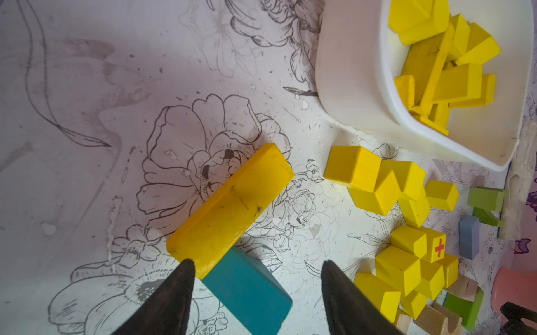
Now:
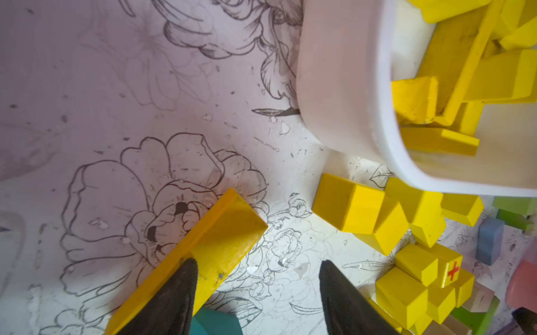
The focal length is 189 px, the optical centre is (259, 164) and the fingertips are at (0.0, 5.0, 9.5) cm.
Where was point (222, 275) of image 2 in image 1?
[259, 208]
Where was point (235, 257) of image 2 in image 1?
[269, 196]
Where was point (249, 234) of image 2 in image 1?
[281, 178]
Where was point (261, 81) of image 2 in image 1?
[290, 67]
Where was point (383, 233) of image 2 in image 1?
[382, 194]
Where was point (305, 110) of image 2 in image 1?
[321, 90]
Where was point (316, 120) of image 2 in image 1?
[332, 93]
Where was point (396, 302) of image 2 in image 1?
[394, 270]
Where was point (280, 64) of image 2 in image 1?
[303, 57]
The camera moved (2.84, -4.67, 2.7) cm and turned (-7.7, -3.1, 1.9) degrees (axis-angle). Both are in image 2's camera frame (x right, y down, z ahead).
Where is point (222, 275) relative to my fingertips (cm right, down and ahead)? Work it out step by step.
Match in image 1: (259, 208)
Lens distortion: small
Corrected for the turn = (259, 208) rotated by (7.7, 3.1, -1.9) degrees = (270, 182)
Shift in y = 182 - 275 = -93 px
Pixels from centre = 182 - 164 = 18 px
Depth = (focal length * move down - pixels from centre * move ahead) / shift = (189 * (-4.67) - 18 * 2.7) / (-93) = (-882.63 - 48.6) / (-93) = -931.23 / (-93) = 10.0 cm
Right of the camera: about -2.0 cm
Down from the camera: about 5.5 cm
Offset = (right, down, depth) - fingertips = (-2.0, 5.5, 10.0) - (0.0, 5.0, 9.5) = (-2.0, 0.5, 0.5) cm
Between the fingers? yes
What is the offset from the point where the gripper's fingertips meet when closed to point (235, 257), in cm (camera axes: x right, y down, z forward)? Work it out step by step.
Match in image 1: (269, 196)
Lens distortion: small
Corrected for the turn = (269, 196) rotated by (7.7, 3.1, -1.9) degrees = (280, 170)
Shift in y = 170 - 257 = -87 px
Pixels from centre = 170 - 164 = 6 px
Depth = (focal length * move down - pixels from centre * move ahead) / shift = (189 * (-4.67) - 6 * 2.7) / (-87) = (-882.63 - 16.2) / (-87) = -898.83 / (-87) = 10.3 cm
Right of the camera: about -1.3 cm
Down from the camera: about 4.8 cm
Offset = (right, down, depth) - fingertips = (-1.3, 4.8, 10.3) - (0.0, 5.0, 9.5) = (-1.3, -0.2, 0.8) cm
Between the fingers? maybe
